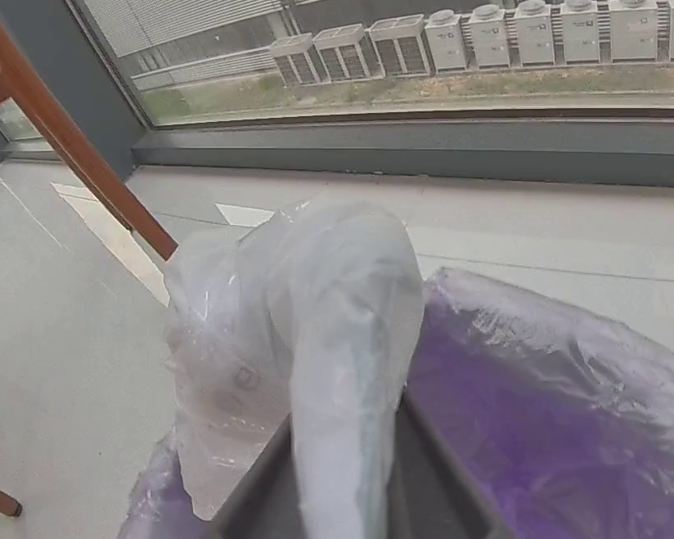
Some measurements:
1. Of the two, pixel (559, 86) and pixel (128, 279), which one is farther back? Tell me briefly.
Farther: pixel (128, 279)
2. Of the two, pixel (160, 159) and pixel (553, 192), which one is farther back? Tell me briefly.
Farther: pixel (160, 159)
3. Of the two, pixel (128, 427) and pixel (29, 212), which one is farther back? Tell me briefly.
Farther: pixel (29, 212)
